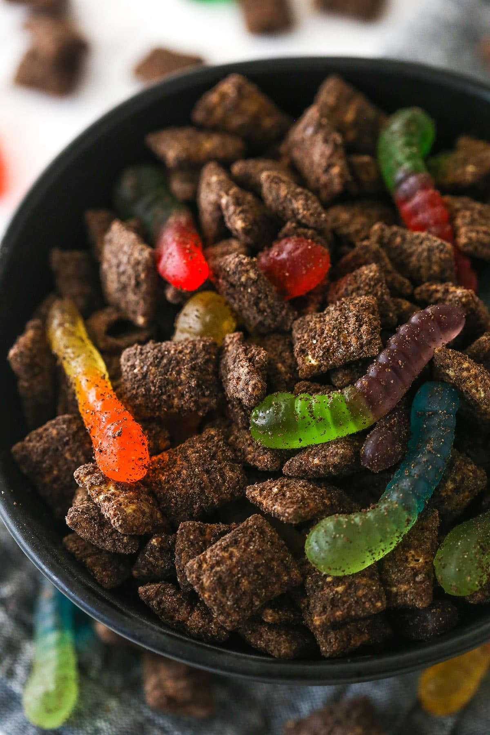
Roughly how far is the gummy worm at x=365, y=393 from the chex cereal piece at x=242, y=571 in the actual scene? approx. 4.5 centimetres
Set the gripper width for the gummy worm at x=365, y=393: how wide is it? approx. 0.9 centimetres
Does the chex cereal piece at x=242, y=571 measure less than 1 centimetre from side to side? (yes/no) no
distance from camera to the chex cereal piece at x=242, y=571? approx. 21.1 centimetres
